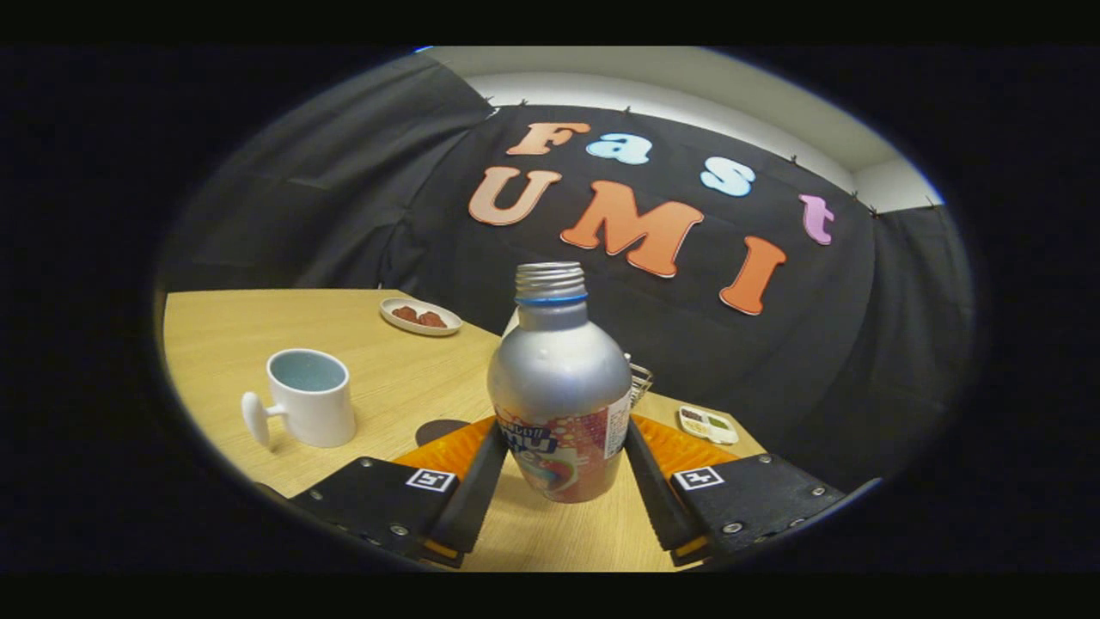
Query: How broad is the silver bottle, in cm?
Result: ~6.1 centimetres
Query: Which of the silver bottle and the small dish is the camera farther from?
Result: the small dish
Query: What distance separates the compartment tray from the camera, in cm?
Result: ~58.2 centimetres
